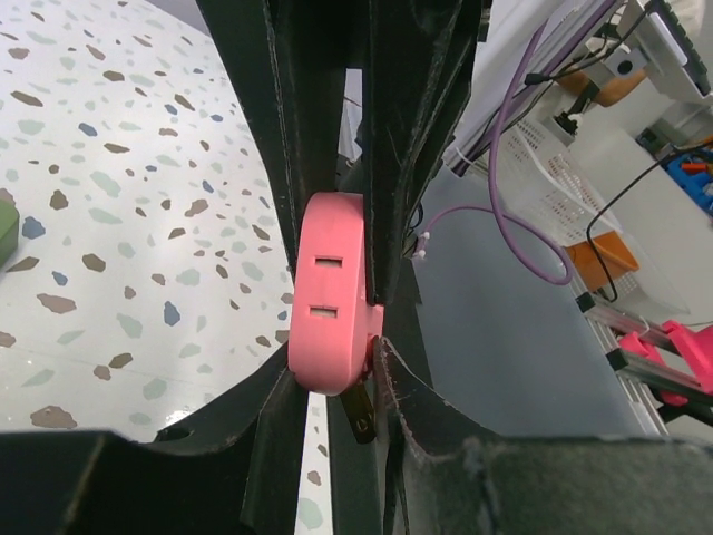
depth of point (490, 109)
Round it.
Answer:
The picture puts point (490, 109) at a depth of 72 centimeters.
What is the true 3D distance from point (462, 390) to point (372, 470)? Round it.
Answer:
The actual distance between point (462, 390) and point (372, 470) is close to 15 centimeters.
Find the depth of point (159, 109). Round it.
Answer:
Point (159, 109) is at a depth of 43 centimeters.
How far are point (269, 213) and point (490, 109) from each other? Round it.
Answer:
The vector from point (269, 213) to point (490, 109) has a length of 48 centimeters.
Of the two, point (462, 390) and point (372, 470), which is closest to the camera?
Answer:
Checking point (462, 390) against point (372, 470), the one with less depth is point (372, 470).
Estimate the distance from the camera to point (416, 415). Round it.
Answer:
From the lens, point (416, 415) is about 8 centimeters away.
